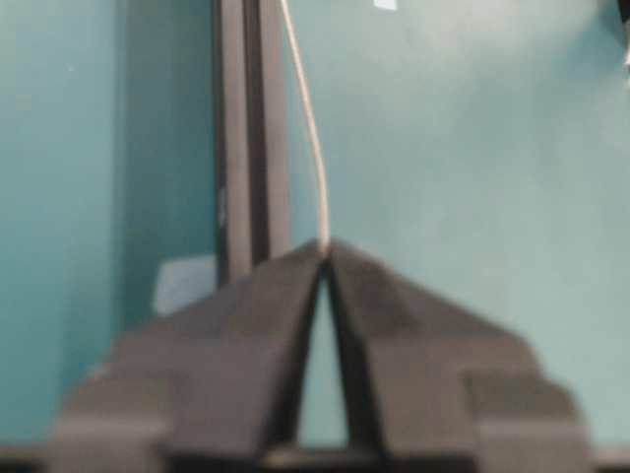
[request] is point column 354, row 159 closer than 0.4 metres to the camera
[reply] yes
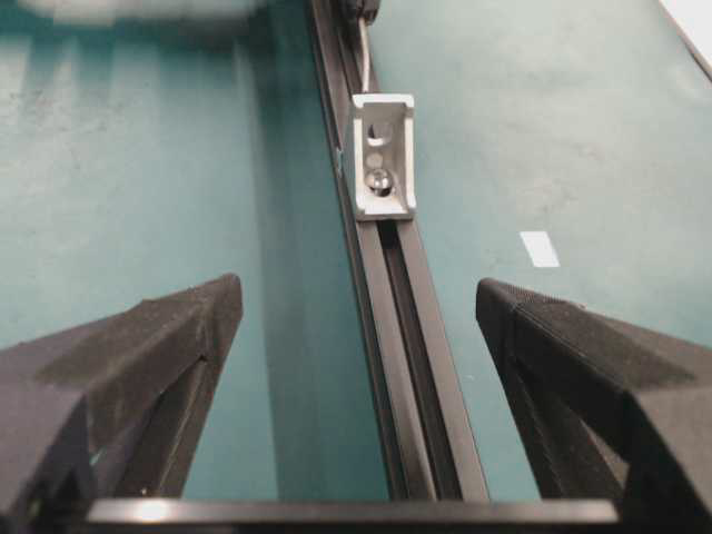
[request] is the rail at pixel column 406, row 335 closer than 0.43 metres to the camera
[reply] yes
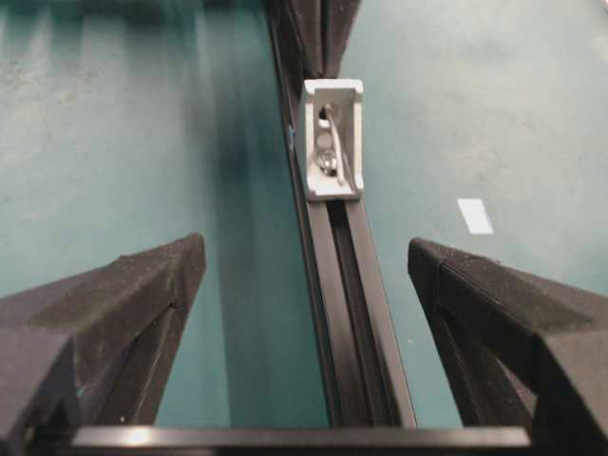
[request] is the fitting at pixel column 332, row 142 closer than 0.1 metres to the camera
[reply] no
